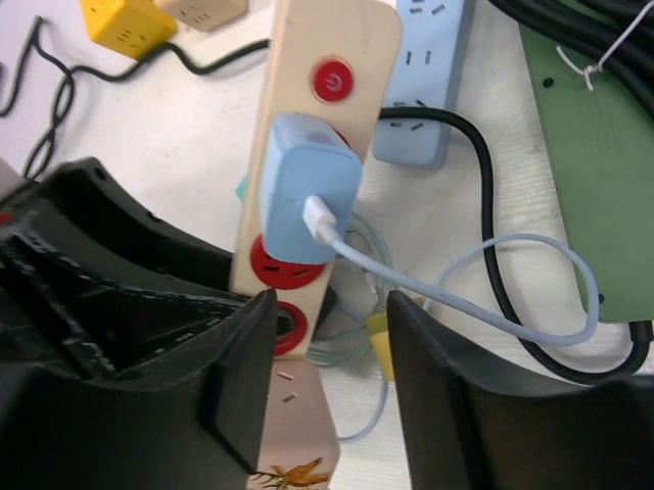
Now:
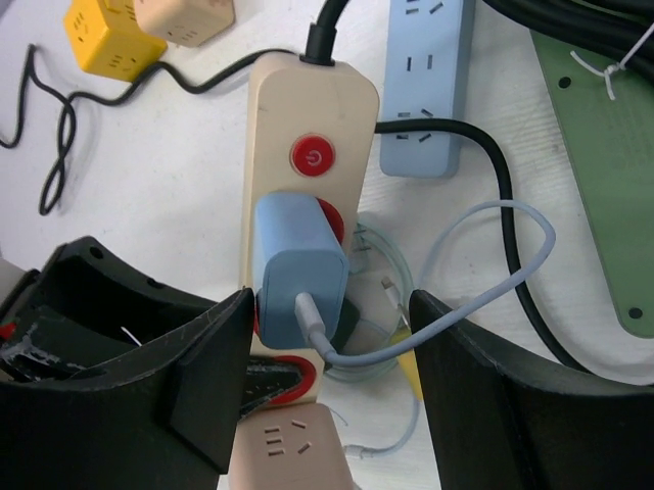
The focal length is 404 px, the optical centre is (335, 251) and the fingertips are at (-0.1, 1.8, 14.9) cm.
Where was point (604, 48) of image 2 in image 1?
[585, 47]
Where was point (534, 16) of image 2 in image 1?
[528, 14]
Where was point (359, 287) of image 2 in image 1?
[339, 273]
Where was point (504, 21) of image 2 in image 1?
[498, 28]
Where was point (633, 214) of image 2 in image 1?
[601, 205]
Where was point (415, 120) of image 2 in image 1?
[409, 108]
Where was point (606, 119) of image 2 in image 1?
[582, 118]
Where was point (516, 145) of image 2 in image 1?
[500, 143]
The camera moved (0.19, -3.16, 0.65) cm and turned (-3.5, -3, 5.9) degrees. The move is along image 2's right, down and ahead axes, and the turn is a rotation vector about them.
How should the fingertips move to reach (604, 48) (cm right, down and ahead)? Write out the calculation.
In image 1: (585, 47)
Lens distortion: small
With the camera's turn undone = (585, 47) rotated by (3.5, 3, -5.9) degrees = (600, -21)
Shift in y = -21 - 48 = -69 px
Pixels from centre = -21 - 251 = -272 px
Depth = (focal length * move down - pixels from centre * move ahead) / shift = (404 * (-3.16) - (-272) * 0.65) / (-69) = (-1276.64 - (-176.8)) / (-69) = -1099.84 / (-69) = 15.9 cm
Right of the camera: about 10.8 cm
Down from the camera: about -8.1 cm
From the fingertips = (right, down, depth) - fingertips = (10.8, -8.1, 15.9) - (-0.1, 1.8, 14.9) = (10.9, -9.9, 1.0) cm
Between the fingers? no
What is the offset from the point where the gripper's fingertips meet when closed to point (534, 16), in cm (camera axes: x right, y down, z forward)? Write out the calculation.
In image 1: (528, 14)
Lens distortion: small
With the camera's turn undone = (528, 14) rotated by (3.5, 3, -5.9) degrees = (535, -49)
Shift in y = -49 - 16 = -65 px
Pixels from centre = -49 - 251 = -300 px
Depth = (focal length * move down - pixels from centre * move ahead) / shift = (404 * (-3.16) - (-300) * 0.65) / (-65) = (-1276.64 - (-195)) / (-65) = -1081.64 / (-65) = 16.6 cm
Right of the camera: about 8.3 cm
Down from the camera: about -9.8 cm
From the fingertips = (right, down, depth) - fingertips = (8.3, -9.8, 16.6) - (-0.1, 1.8, 14.9) = (8.4, -11.6, 1.7) cm
Between the fingers? no
